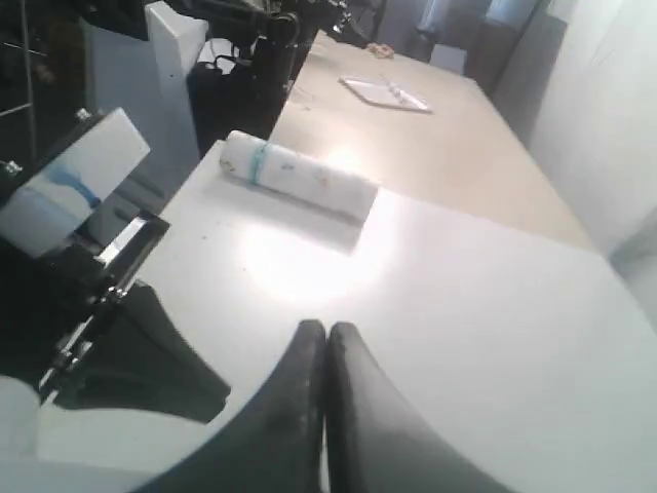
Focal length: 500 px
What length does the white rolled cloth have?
23.8 cm
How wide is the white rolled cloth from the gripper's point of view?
6.6 cm
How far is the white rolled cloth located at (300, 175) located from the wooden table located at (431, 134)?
67.7 cm
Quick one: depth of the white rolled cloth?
76.2 cm
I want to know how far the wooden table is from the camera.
133.7 cm
